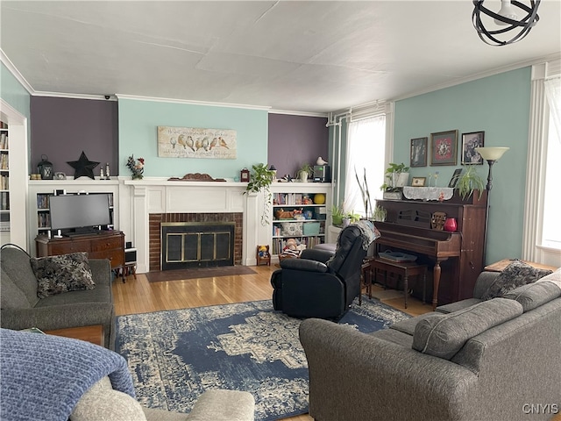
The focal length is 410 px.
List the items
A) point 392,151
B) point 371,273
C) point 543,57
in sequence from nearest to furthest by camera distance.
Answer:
point 543,57, point 371,273, point 392,151

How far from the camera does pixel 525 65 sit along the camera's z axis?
4148 millimetres

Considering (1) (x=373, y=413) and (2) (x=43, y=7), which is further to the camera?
(2) (x=43, y=7)

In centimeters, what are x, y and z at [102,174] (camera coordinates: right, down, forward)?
(-268, -53, 621)

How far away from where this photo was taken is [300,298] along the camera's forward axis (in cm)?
418

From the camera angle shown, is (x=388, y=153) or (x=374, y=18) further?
(x=388, y=153)

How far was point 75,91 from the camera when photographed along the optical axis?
19.2ft

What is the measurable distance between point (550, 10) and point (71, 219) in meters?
5.56

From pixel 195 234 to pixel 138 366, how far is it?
359 centimetres

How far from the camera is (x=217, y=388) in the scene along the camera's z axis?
2.82 m

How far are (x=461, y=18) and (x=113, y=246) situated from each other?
15.6 ft

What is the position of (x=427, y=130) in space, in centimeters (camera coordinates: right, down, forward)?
(192, -105, 540)

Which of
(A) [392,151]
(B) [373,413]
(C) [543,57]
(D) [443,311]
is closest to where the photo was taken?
(B) [373,413]

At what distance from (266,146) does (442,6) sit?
4.46 meters

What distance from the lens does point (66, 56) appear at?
161 inches

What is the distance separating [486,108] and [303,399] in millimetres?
3706

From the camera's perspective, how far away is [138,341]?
3.61m

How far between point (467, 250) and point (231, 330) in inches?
105

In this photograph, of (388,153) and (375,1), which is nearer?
(375,1)

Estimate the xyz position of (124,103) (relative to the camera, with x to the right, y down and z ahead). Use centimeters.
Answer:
(-231, -158, 611)

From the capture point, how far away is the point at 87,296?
3.38 meters

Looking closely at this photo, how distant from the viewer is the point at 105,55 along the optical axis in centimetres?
402

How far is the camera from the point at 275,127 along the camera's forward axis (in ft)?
24.2
